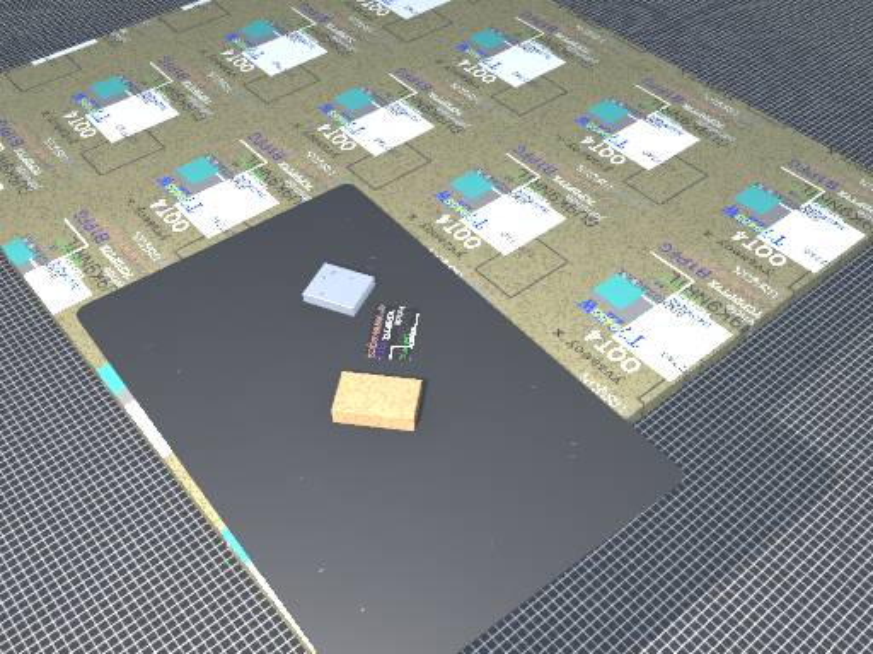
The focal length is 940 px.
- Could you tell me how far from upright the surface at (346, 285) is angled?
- 90 deg.
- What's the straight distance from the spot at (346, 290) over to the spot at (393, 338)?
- 9.0 cm.
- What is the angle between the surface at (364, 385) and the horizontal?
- 0 deg.
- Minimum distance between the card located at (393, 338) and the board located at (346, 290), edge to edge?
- 1.7 cm.
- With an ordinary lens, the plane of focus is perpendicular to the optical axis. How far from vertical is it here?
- 47 deg.
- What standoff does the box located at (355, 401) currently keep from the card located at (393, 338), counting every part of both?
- 4.4 cm.
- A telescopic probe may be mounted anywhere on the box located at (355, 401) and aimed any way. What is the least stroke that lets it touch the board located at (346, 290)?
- 10.6 cm.
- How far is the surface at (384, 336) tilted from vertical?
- 90 deg.
